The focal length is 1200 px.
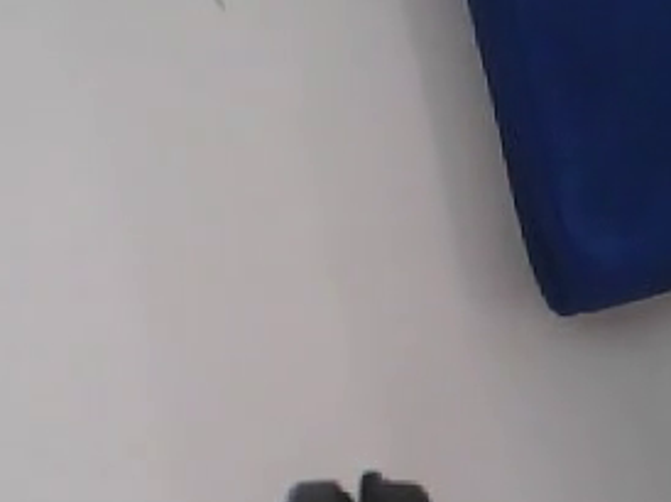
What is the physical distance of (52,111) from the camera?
27.4 centimetres

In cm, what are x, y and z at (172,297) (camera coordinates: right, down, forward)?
(-3.7, 1.1, 27.7)

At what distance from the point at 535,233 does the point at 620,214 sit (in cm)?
2.0

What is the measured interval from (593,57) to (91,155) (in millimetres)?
119

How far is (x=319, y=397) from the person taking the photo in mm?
283

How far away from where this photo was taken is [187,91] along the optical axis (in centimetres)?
28.0

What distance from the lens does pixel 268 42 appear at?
28.5cm

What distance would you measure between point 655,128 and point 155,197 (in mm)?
119

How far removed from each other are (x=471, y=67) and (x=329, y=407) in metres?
0.090

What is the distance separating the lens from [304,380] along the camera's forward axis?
282mm

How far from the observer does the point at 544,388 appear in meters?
0.294

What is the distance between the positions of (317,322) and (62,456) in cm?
6.5

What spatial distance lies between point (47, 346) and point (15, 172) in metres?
0.040

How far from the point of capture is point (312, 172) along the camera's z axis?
11.22 inches

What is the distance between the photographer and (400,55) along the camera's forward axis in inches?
11.46

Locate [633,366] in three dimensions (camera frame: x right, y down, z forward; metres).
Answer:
(0.074, 0.029, 0.299)

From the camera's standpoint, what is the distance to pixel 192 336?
0.277 meters

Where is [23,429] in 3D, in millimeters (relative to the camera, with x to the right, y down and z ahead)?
(-69, 40, 268)
